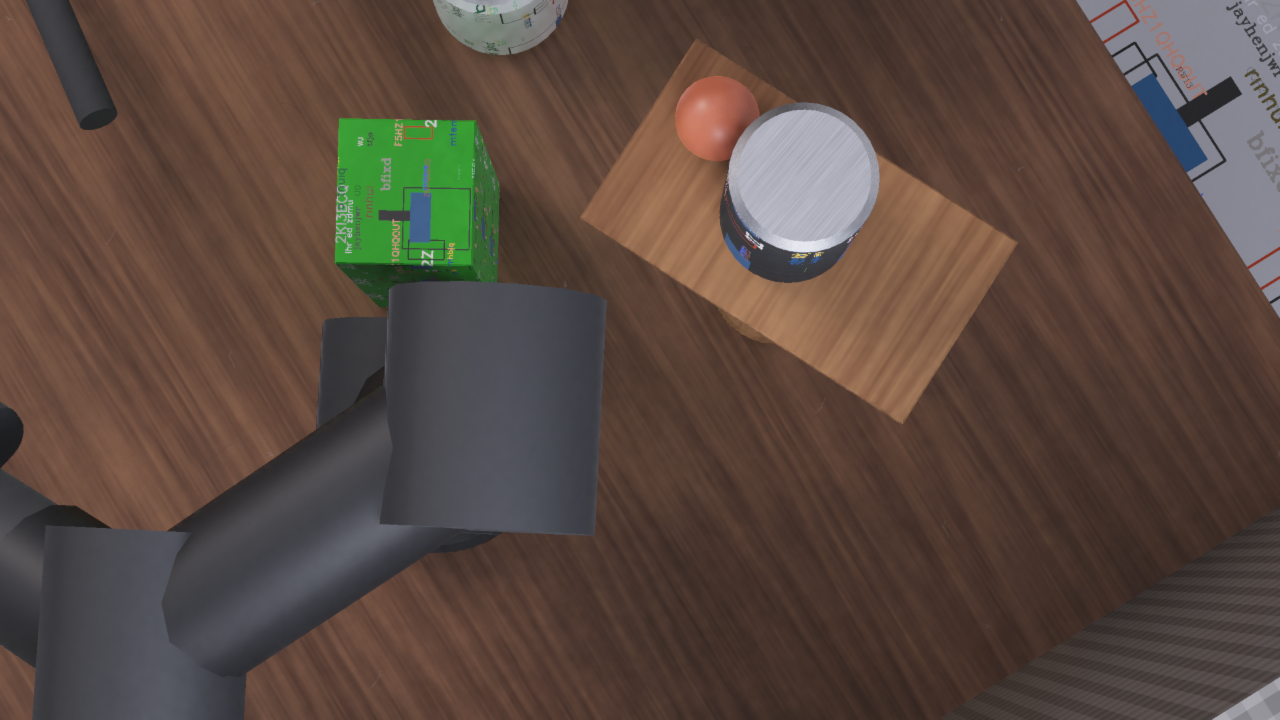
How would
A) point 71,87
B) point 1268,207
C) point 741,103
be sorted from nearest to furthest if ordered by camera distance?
1. point 741,103
2. point 71,87
3. point 1268,207

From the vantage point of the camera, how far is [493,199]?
1.313 meters

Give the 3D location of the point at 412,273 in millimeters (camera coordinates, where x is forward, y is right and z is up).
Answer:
(1196, -114, 43)

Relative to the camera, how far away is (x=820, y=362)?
3.767ft

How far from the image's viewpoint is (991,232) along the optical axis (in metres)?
1.154

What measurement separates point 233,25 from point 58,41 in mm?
110

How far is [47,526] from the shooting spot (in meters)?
1.036

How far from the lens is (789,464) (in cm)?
135.2

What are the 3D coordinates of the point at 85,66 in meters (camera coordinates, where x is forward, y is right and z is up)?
(1.302, -0.303, 0.161)

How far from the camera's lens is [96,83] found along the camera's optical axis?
1.301m

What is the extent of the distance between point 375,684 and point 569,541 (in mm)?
136

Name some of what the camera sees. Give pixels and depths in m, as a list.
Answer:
- can (797, 191): 1.032 m

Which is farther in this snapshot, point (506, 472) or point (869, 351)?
point (869, 351)

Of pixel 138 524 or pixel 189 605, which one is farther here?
pixel 138 524

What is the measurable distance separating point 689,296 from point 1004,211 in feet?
0.615

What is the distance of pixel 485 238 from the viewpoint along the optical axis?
1.253 metres

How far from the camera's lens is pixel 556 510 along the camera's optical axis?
0.973 metres

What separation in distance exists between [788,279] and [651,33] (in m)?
0.291
